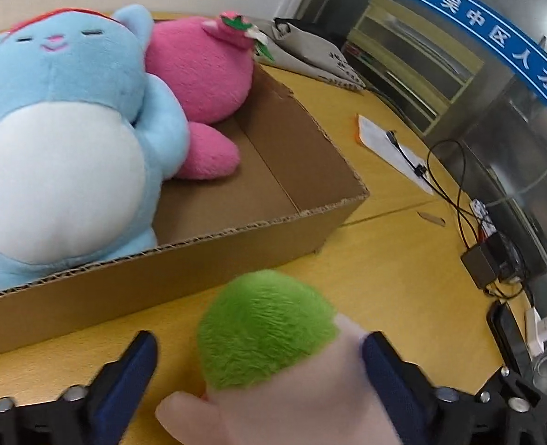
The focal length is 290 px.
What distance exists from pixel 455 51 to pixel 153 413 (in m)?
0.886

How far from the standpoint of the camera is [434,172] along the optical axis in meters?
0.552

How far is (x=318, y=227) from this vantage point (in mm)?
196

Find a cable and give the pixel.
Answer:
[394,148]

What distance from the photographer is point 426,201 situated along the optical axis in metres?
0.443

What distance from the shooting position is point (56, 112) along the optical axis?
3.73 inches

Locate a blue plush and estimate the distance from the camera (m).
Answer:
[59, 133], 0.096 m

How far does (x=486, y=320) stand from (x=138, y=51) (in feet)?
1.689

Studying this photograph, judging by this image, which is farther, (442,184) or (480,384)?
(442,184)

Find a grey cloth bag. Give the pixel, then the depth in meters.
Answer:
(310, 54), 0.577 meters

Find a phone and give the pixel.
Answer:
(505, 338)

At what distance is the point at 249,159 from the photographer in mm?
292

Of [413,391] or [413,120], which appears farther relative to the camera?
[413,120]

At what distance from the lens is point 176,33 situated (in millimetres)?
194

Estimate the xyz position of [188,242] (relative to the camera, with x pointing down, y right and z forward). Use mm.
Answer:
(8, -37, 120)

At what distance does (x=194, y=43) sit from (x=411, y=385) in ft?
0.863

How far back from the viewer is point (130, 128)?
0.451 ft

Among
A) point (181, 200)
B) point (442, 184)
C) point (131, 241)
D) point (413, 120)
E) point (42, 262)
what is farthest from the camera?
point (413, 120)

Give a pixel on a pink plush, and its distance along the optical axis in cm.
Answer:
(203, 68), 21.3 cm

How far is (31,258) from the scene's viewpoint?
0.320 feet

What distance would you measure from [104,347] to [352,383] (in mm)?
142

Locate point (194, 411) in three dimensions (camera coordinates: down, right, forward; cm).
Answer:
(7.4, -3.1, 9.2)

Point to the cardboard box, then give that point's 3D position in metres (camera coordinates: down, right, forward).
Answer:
(180, 264), at (0.020, -0.045, 0.132)
